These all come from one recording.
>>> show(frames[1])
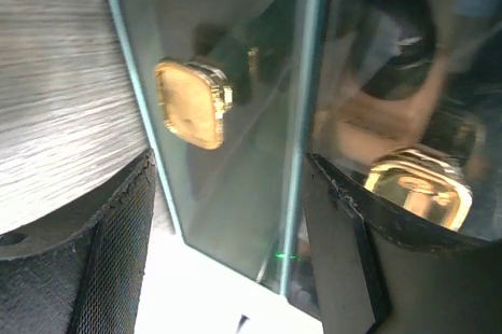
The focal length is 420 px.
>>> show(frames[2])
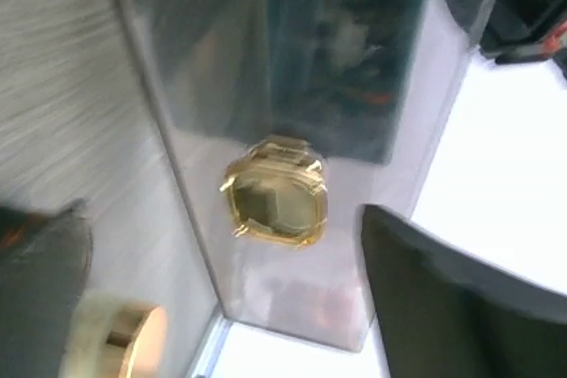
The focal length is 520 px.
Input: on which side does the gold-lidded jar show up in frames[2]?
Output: left
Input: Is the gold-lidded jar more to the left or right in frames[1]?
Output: right
